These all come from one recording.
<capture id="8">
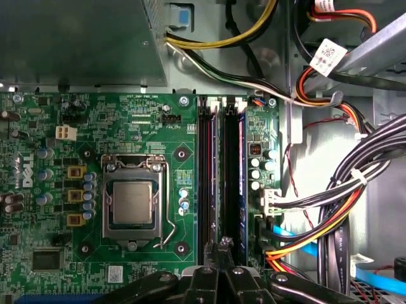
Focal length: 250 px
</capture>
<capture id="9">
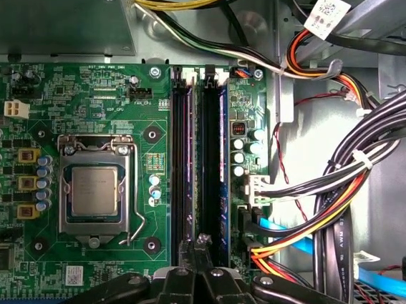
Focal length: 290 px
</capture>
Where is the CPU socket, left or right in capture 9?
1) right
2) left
2

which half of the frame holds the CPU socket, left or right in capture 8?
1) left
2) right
1

